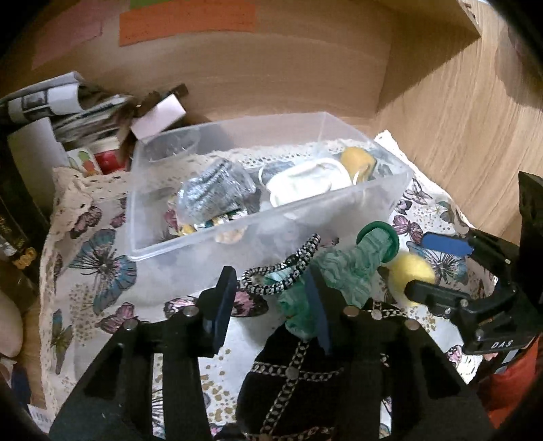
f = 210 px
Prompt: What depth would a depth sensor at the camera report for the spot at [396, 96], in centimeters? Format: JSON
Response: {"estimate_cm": 34.5}

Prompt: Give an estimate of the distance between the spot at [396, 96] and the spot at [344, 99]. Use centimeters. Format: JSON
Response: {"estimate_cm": 12.9}

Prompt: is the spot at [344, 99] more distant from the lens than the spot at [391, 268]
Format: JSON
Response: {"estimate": true}

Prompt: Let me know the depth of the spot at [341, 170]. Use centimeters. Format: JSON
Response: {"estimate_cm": 17.8}

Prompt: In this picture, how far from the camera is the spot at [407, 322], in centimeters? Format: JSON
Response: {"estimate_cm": 6.4}

